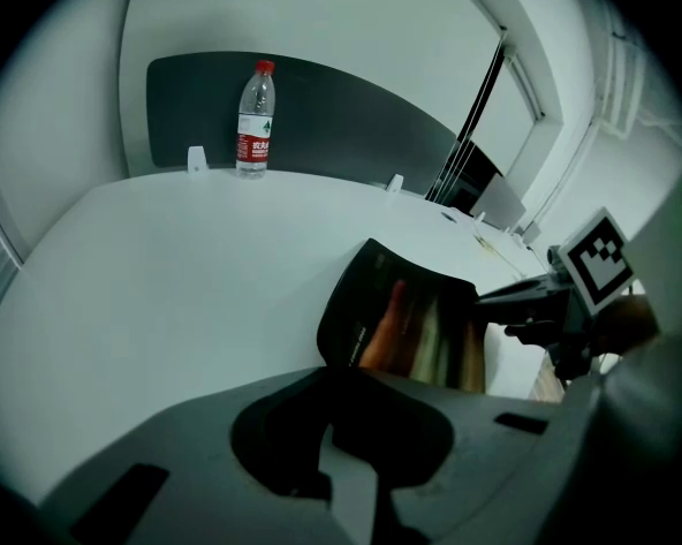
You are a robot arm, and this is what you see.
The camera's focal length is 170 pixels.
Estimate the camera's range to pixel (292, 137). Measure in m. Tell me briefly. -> From the viewpoint of this photo, pixel (292, 137) is 0.321 meters away.
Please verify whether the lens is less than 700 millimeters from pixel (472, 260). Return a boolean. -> true
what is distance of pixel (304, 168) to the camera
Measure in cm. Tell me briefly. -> Along the camera's viewing axis, pixel (304, 168) is 39.0 centimeters out.
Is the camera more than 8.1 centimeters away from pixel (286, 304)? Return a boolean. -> true
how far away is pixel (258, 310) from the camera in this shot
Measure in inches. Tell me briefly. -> The distance from the camera to pixel (258, 310) is 5.5 inches.
